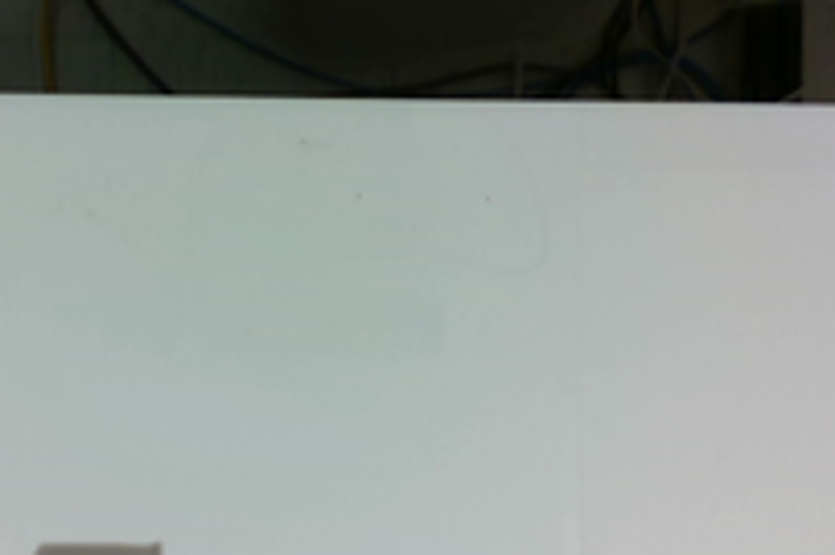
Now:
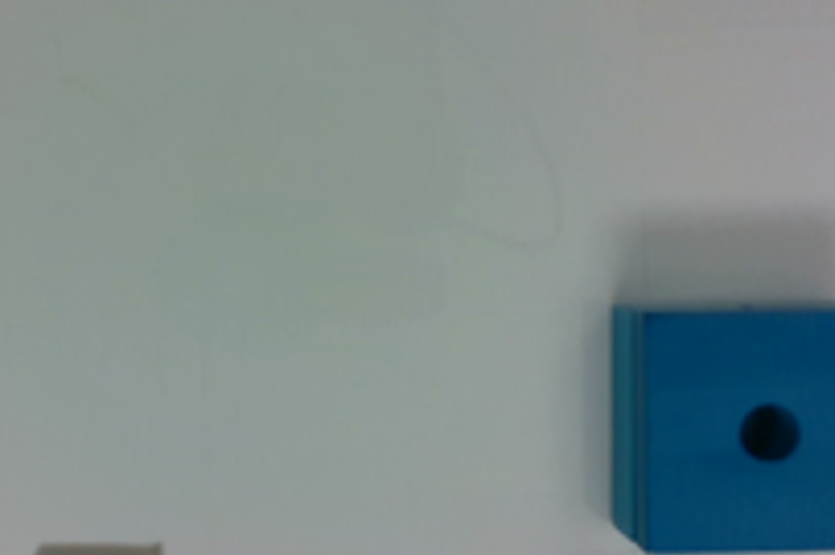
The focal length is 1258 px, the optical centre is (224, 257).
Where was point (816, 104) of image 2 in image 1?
[538, 502]
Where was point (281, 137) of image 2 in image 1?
[8, 514]
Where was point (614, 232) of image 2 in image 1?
out of view
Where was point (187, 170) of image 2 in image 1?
out of view
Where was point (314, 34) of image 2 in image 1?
[45, 413]
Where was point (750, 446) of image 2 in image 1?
out of view
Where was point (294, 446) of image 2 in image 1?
out of view
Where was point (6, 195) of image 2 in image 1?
out of view
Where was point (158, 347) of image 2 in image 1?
out of view
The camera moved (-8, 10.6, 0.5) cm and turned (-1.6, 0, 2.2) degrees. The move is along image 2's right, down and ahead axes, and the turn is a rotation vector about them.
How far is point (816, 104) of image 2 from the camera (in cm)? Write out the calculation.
In image 1: (538, 502)
Lens distortion: small
Corrected for the turn = (538, 502) rotated by (1.6, 0, -2.2) degrees = (545, 454)
Shift in y = 454 - 104 = 350 px
Pixels from centre = 454 - 257 = 197 px
Depth = (focal length · move down - pixels from centre · move ahead) / shift = (1258 · 10.6 - 197 · 0.5) / 350 = (13334.8 - 98.5) / 350 = 13236.3 / 350 = 37.8 cm
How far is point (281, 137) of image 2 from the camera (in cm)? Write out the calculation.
In image 1: (8, 514)
Lens distortion: small
Corrected for the turn = (8, 514) rotated by (1.6, 0, -2.2) degrees = (18, 486)
Shift in y = 486 - 137 = 349 px
Pixels from centre = 486 - 257 = 229 px
Depth = (focal length · move down - pixels from centre · move ahead) / shift = (1258 · 10.6 - 229 · 0.5) / 349 = (13334.8 - 114.5) / 349 = 13220.3 / 349 = 37.9 cm
